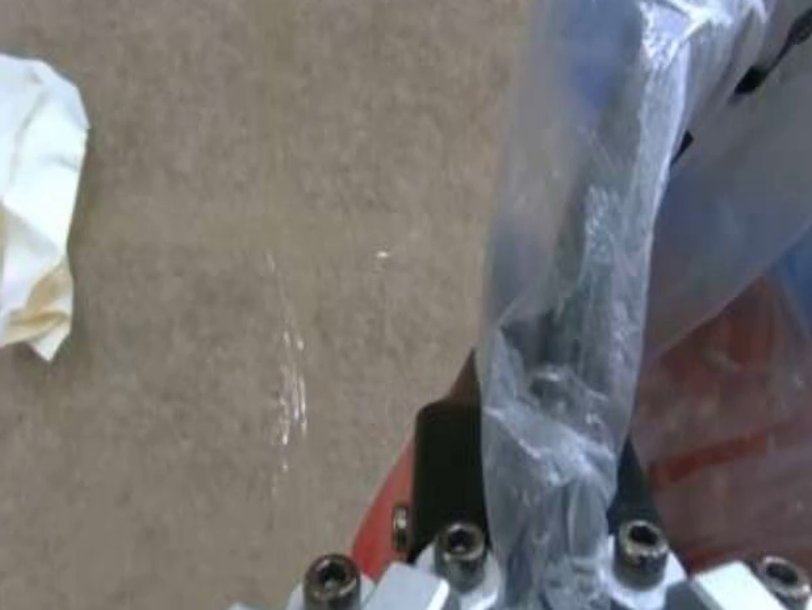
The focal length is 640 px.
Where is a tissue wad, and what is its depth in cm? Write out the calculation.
Location: (25, 200)
Opposite edges: (15, 57), (52, 359)
Apparent span = √((52 - 15)² + (359 - 57)²) = 304 px
True span ≈ 21.1 cm
Distance from the camera = focal length × true span / apparent span = 640 × 21.1 / 304 = 44.4 cm
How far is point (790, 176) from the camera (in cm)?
15.7
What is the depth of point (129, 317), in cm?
48.3
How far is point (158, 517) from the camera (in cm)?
43.0
